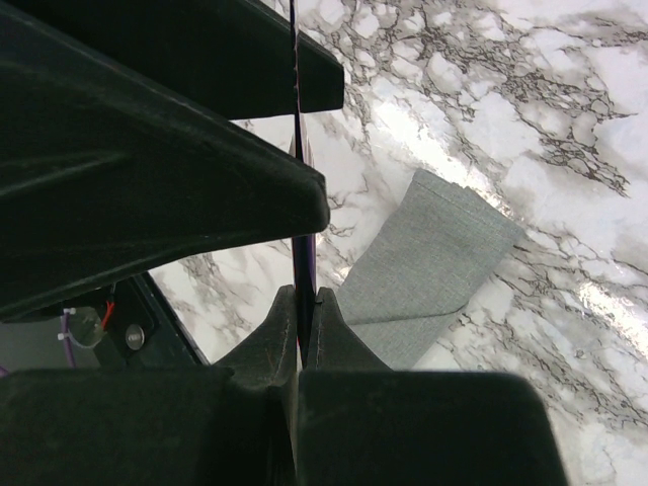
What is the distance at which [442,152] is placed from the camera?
1.092 ft

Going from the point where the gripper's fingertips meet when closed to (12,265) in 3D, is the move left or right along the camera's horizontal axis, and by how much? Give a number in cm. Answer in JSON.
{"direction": "left", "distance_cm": 5.6}

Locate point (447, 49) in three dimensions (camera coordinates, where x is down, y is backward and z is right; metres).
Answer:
(-0.166, -0.335, 0.102)

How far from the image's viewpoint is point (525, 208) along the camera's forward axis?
30.5cm

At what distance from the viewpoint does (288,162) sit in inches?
2.80

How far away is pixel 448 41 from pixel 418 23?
0.033 metres

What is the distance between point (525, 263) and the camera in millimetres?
303

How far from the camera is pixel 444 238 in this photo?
0.300 meters

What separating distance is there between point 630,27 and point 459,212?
7.01 inches

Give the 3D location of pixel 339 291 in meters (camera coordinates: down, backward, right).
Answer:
(0.040, -0.347, 0.011)

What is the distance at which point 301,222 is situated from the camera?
0.258 ft

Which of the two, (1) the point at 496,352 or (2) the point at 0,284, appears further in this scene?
(1) the point at 496,352

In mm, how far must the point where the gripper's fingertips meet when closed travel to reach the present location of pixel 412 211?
178

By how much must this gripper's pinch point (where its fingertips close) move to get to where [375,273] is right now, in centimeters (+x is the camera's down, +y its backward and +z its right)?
(0.4, -18.5, 4.7)

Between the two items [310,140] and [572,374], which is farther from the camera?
[310,140]

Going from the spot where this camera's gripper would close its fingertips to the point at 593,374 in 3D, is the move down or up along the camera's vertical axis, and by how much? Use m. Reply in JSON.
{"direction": "down", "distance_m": 0.073}

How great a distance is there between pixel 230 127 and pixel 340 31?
1.189 feet

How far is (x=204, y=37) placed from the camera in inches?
3.56

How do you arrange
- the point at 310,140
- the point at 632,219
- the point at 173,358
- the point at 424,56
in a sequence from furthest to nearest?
the point at 173,358
the point at 310,140
the point at 424,56
the point at 632,219

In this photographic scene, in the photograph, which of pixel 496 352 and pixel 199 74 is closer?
pixel 199 74

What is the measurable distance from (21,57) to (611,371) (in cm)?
35.0

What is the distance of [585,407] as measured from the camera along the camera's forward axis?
0.929ft

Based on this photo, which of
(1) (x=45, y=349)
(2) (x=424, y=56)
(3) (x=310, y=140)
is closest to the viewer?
(2) (x=424, y=56)

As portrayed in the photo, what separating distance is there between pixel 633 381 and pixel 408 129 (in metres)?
0.252

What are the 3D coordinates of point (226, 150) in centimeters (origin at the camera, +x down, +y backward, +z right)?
(-1.6, -6.5, -1.6)

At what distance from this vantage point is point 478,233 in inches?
11.37

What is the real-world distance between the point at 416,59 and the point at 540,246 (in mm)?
189
